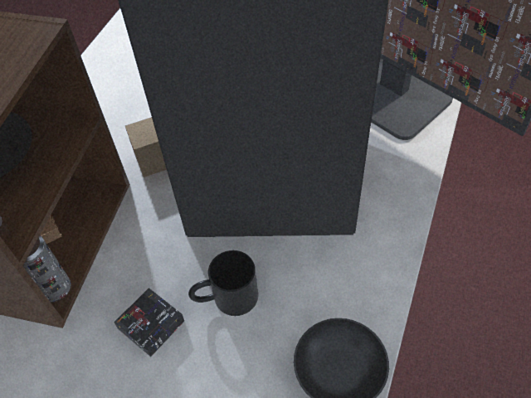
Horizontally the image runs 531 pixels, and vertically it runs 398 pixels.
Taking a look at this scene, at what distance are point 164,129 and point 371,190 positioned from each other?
42.8 cm

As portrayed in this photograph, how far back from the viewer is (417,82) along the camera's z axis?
120.3cm

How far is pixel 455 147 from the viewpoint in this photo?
75.40 inches

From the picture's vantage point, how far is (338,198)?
3.007ft

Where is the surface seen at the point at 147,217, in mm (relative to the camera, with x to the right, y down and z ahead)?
(-212, 33, 1042)

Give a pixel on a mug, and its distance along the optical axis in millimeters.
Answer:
(230, 278), 957 millimeters

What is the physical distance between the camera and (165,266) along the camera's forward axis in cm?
98.0

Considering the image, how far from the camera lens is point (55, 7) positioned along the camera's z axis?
97.77 inches

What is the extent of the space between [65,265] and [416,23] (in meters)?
0.736

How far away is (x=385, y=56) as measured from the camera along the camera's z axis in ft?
3.708

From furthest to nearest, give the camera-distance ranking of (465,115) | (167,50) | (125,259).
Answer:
1. (465,115)
2. (125,259)
3. (167,50)

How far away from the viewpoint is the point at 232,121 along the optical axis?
0.780m

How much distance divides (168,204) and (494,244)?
1.059 meters

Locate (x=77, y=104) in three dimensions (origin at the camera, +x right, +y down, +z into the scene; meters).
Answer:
(-0.297, -0.149, 0.920)

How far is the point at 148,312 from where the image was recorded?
90.2 cm

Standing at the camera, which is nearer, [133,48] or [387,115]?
[133,48]

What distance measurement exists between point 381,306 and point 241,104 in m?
0.399

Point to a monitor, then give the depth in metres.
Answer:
[454, 62], 1.014 metres

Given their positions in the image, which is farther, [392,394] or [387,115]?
[392,394]
